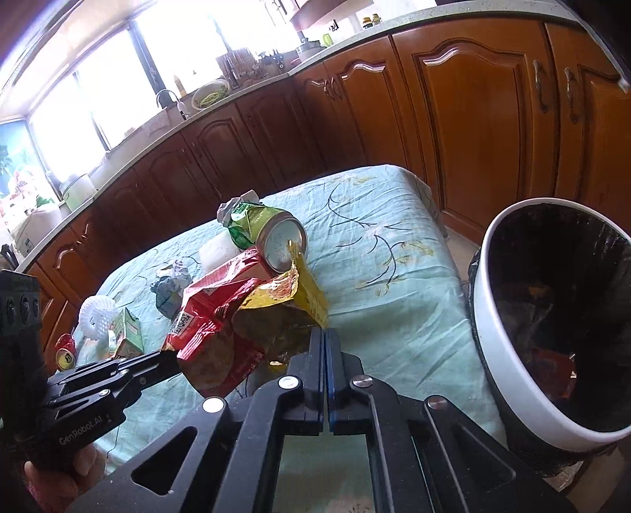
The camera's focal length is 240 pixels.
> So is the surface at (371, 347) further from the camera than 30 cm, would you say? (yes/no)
no
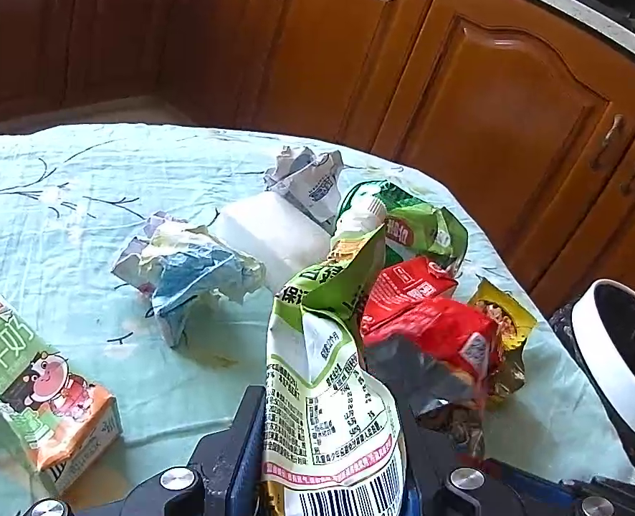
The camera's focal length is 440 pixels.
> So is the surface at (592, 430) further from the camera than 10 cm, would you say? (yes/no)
yes
